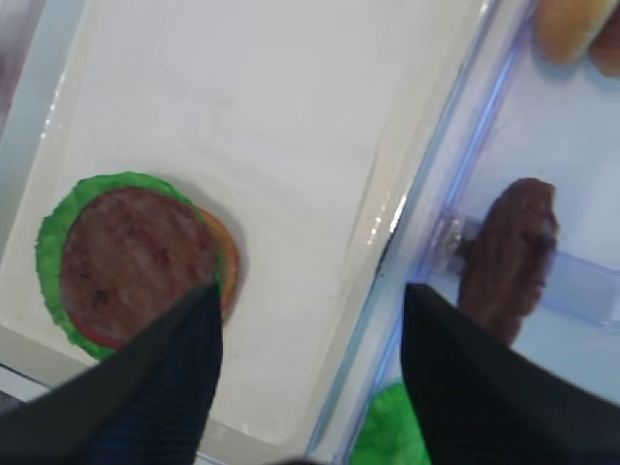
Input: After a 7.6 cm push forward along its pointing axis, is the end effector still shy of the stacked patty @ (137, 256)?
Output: Yep
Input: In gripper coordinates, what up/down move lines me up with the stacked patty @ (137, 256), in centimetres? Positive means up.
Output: -5.3
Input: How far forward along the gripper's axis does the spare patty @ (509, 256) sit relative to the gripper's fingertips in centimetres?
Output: 7.2
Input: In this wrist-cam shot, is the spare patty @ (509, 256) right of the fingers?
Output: Yep
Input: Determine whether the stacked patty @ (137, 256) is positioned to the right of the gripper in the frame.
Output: Nope
